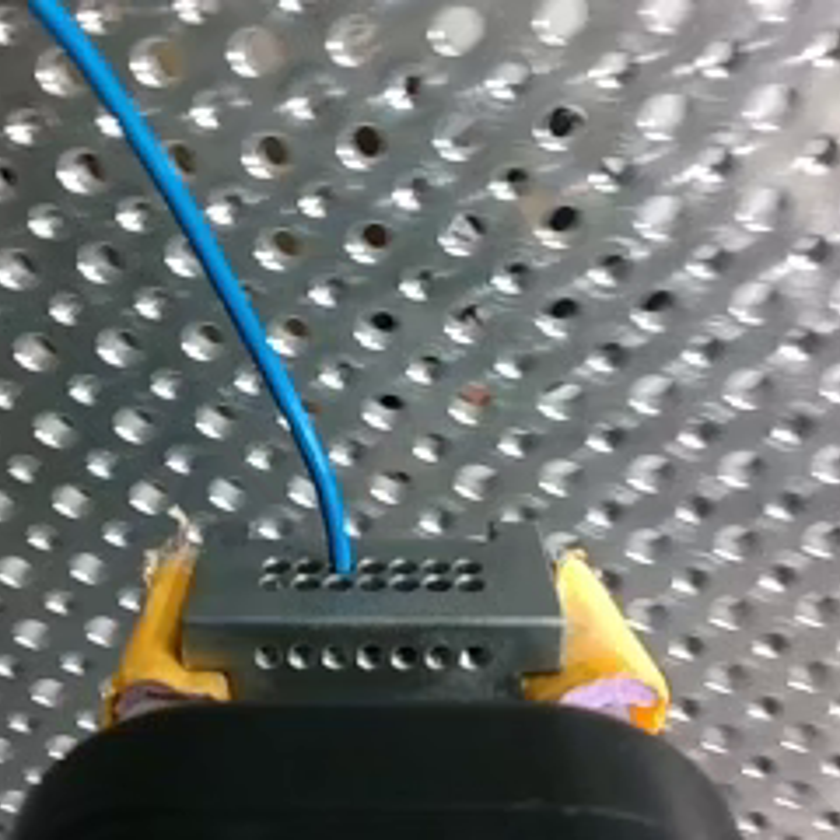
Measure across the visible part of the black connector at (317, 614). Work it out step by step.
Physical size ≈ 4.1 cm
Edge pixels: (183, 614), (561, 614)
Size in pixels = 561 − 183 = 378 px
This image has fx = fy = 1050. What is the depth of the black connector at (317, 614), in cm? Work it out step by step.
Distance from the camera = focal length × physical size ÷ size in pixels = 1050 × 4.1 ÷ 378 = 11.4 cm
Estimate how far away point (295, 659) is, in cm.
11.4
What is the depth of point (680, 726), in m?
0.278
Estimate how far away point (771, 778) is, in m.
0.283
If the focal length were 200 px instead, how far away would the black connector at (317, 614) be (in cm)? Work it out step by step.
Distance from the camera = focal length × physical size ÷ size in pixels = 200 × 4.1 ÷ 378 = 2.2 cm
